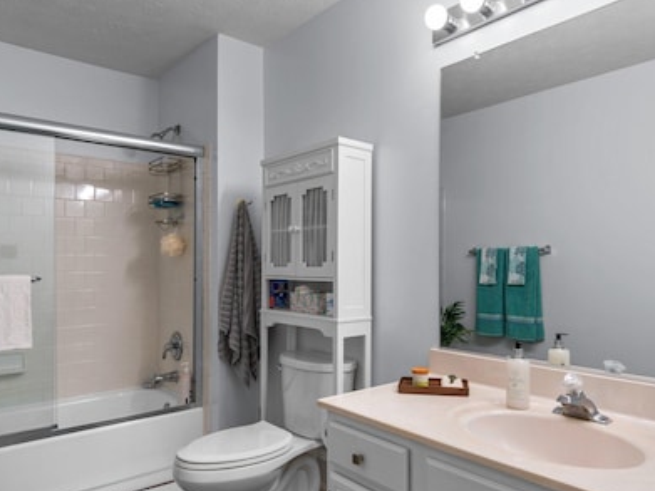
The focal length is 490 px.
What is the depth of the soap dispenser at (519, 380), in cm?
143.3
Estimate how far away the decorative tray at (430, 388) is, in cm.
159.4
